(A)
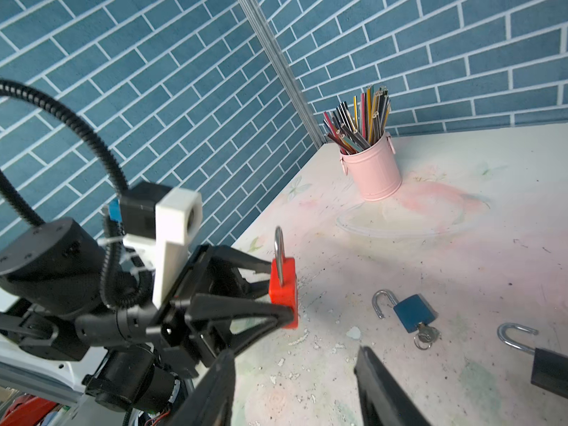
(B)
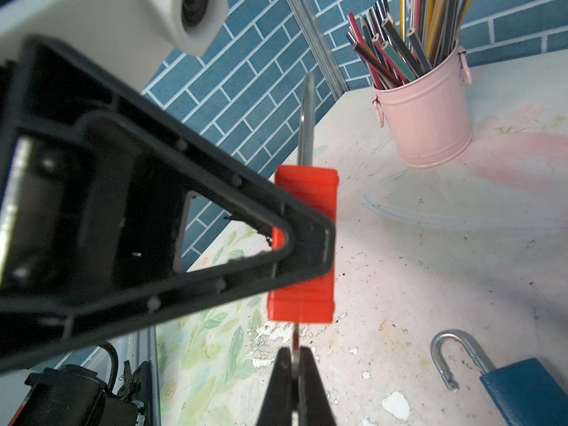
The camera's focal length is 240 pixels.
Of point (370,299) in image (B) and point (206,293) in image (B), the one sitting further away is point (370,299) in image (B).
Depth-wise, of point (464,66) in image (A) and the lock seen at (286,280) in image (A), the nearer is the lock seen at (286,280) in image (A).
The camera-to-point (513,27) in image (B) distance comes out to 36.2 centimeters.
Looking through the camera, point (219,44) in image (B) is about 55.8 centimeters away.
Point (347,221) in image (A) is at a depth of 51.6 centimeters.
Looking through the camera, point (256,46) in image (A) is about 76.1 centimeters away.
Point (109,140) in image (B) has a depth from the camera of 5.9 centimeters.
